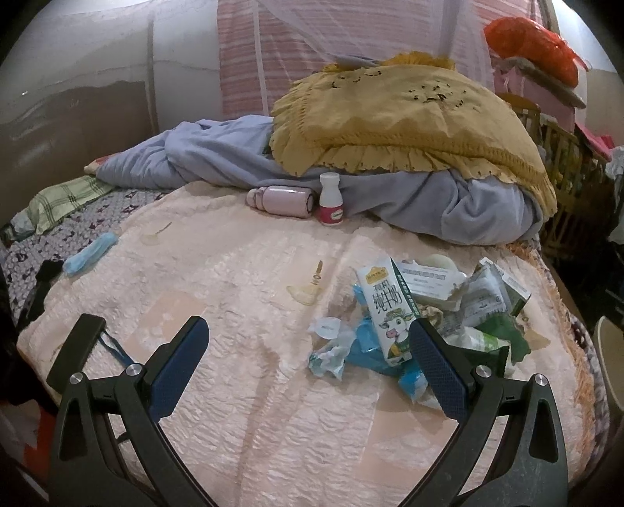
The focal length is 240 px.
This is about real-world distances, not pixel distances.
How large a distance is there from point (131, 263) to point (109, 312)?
13.8 centimetres

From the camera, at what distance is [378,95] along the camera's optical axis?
16.44 inches

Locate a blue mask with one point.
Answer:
[90, 254]

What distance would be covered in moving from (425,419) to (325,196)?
424 millimetres

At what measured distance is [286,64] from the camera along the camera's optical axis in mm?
1111

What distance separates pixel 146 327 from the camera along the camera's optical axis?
28.2 centimetres

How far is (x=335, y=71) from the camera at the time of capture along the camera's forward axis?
509 mm

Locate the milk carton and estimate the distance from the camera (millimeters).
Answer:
(387, 312), 234 millimeters

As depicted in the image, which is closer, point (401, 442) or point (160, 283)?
point (401, 442)

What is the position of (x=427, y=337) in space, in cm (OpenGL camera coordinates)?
(5.2, -3.6, -9.1)

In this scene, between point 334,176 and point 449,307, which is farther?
point 334,176

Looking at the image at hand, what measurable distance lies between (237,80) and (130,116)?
2.791 ft

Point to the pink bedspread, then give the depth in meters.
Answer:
[242, 390], 0.222 meters

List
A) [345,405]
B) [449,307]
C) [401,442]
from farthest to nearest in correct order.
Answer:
1. [449,307]
2. [345,405]
3. [401,442]

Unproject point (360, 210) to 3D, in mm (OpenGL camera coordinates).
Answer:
(107, 91, -488)

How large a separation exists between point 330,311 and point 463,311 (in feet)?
0.56

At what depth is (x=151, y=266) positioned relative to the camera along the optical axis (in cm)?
39.3

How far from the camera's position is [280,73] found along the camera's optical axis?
1140mm

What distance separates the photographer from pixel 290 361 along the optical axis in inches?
9.16

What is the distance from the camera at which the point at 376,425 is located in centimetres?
18.7
